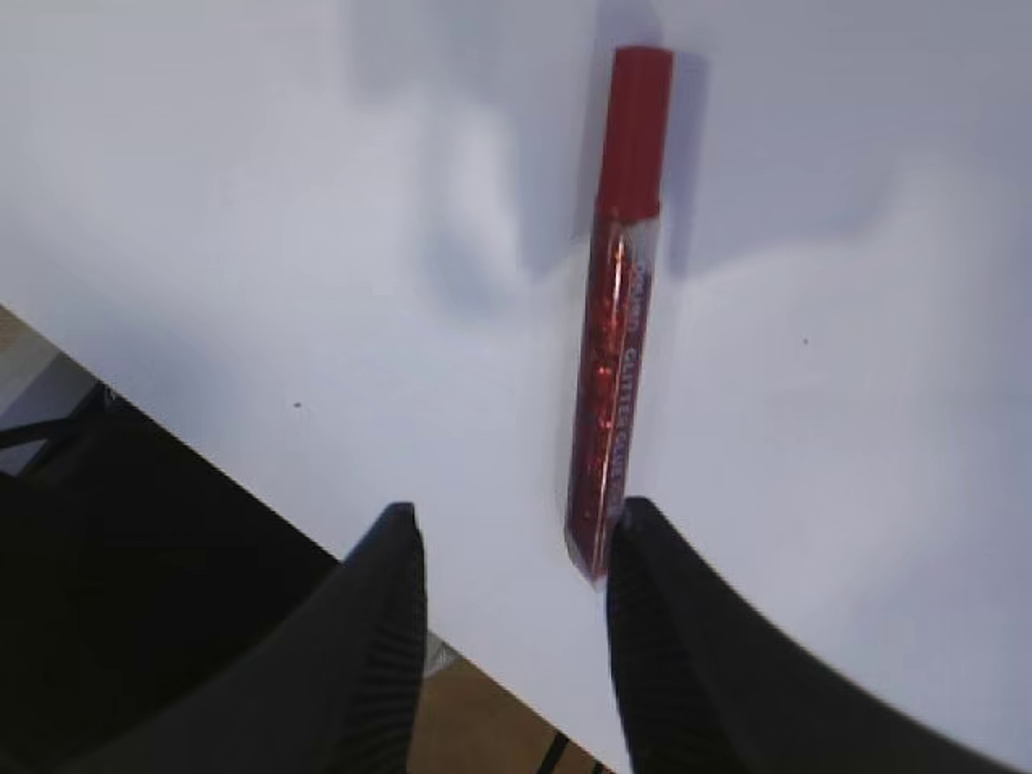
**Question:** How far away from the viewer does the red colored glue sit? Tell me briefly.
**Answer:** From where the picture was taken, the red colored glue is about 18.0 centimeters away.

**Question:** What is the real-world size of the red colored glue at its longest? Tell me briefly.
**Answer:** The span of the red colored glue along its longest direction is 13.1 centimeters.

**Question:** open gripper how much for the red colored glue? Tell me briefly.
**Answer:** The estimated width of the red colored glue is 1.4 centimeters.

